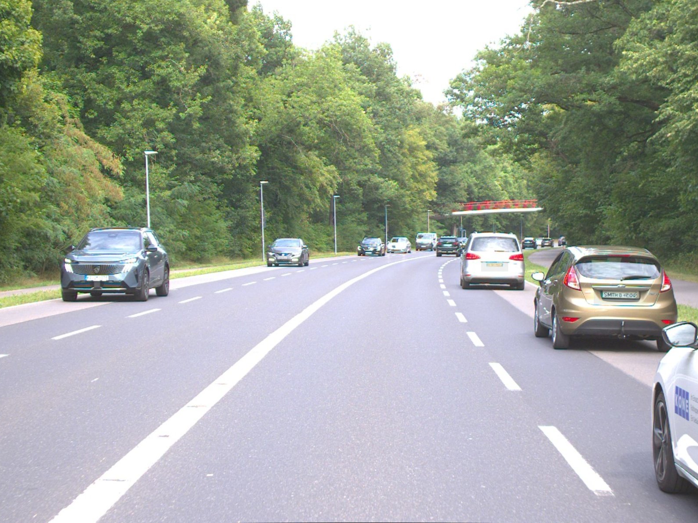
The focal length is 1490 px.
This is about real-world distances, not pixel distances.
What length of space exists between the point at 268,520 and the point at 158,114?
64.2 meters

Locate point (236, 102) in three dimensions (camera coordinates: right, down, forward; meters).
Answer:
(-5.97, -8.37, 79.27)

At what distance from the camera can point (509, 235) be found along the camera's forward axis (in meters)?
43.4

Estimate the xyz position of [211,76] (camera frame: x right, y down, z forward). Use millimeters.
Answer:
(-6600, -8828, 71620)

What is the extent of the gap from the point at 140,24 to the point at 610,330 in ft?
180

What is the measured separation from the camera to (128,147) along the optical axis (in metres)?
71.8

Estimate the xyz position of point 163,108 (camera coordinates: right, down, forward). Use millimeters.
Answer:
(-8805, -7198, 70900)

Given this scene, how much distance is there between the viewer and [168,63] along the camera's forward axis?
71420 mm

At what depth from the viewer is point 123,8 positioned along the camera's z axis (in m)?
70.7

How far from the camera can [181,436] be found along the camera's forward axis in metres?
11.6

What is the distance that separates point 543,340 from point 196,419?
1103cm

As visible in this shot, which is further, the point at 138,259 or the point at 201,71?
the point at 201,71

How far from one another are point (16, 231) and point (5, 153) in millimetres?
3084

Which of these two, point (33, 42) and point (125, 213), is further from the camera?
point (125, 213)

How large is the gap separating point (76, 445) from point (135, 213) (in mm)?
60574

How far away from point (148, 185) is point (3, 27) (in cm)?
3414

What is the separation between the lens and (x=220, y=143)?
7981 centimetres

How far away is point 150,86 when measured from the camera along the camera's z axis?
236ft

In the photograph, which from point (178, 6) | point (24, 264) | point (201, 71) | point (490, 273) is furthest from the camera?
point (201, 71)

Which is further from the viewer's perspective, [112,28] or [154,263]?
[112,28]

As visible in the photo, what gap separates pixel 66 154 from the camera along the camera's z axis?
6036 cm

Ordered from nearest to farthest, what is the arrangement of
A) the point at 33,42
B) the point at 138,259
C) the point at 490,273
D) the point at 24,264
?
1. the point at 138,259
2. the point at 33,42
3. the point at 490,273
4. the point at 24,264

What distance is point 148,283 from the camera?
112 ft
